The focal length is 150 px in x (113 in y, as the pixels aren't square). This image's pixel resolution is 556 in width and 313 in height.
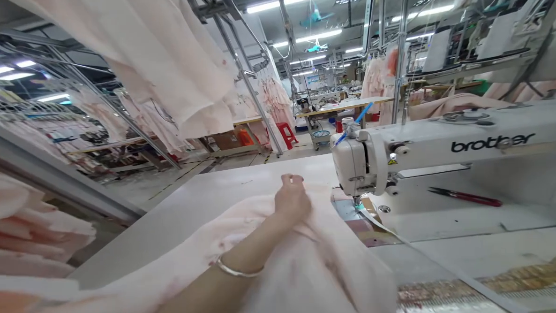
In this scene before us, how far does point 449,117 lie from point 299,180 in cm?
27.3

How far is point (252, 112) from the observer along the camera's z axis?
7.731 feet

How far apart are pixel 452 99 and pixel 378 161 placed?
1.240 ft

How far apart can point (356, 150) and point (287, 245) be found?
248mm

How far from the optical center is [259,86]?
2.290 metres

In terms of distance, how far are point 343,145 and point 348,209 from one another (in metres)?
0.219

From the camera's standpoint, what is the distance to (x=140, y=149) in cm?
270.0

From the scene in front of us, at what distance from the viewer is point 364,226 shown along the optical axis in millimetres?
254

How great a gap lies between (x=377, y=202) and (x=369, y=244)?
112mm

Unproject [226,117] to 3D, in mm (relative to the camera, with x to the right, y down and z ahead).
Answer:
(-143, -149, 467)

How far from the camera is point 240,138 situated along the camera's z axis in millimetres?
2959

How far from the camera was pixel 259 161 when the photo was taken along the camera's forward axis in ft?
8.099

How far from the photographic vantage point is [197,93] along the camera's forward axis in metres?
0.356

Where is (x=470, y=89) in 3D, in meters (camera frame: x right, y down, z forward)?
(2.543, -1.190, 1.514)

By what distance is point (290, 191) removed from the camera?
0.934 ft

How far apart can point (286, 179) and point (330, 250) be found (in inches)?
6.59

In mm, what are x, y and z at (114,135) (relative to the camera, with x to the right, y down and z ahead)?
(-2348, -413, 2724)

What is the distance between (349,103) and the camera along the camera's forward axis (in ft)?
10.268
